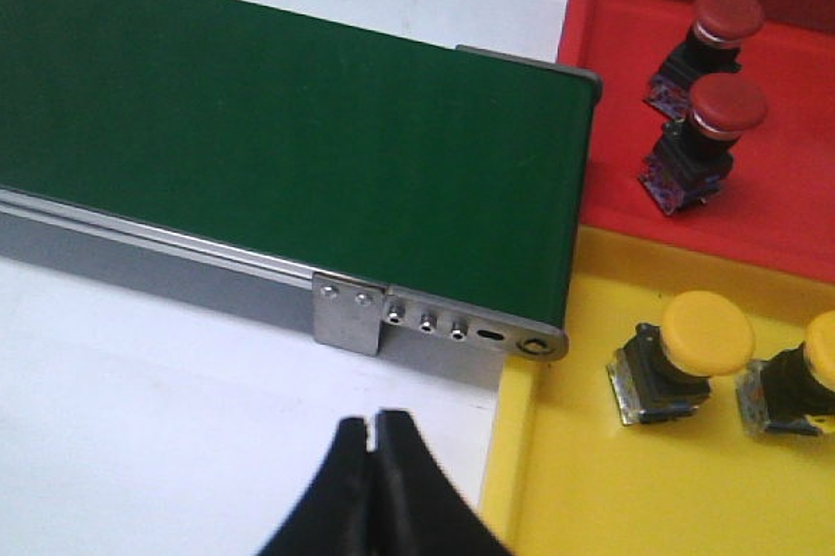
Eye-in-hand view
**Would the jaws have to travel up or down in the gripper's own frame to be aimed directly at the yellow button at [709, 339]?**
Go down.

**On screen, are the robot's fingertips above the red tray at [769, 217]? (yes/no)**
No.

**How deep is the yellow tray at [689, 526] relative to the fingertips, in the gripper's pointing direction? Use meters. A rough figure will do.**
It's 0.17 meters.

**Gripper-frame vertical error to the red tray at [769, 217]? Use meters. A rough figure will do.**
In the end effector's frame, the vertical correction needed to align with the red tray at [769, 217] is 0.04 meters down.

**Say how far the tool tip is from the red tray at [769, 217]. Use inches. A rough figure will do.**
roughly 15 inches

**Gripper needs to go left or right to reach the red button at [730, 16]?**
I'd say right.

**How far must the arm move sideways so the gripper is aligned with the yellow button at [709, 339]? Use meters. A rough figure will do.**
Looks like 0.13 meters to the right.

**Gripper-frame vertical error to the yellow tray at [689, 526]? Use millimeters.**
It's 147 millimeters down.

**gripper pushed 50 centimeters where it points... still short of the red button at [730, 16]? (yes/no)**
No.

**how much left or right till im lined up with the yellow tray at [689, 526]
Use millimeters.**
Probably 139 millimeters to the right.

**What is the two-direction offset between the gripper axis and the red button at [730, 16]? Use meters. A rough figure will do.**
It's 0.19 meters to the right and 0.07 meters up.

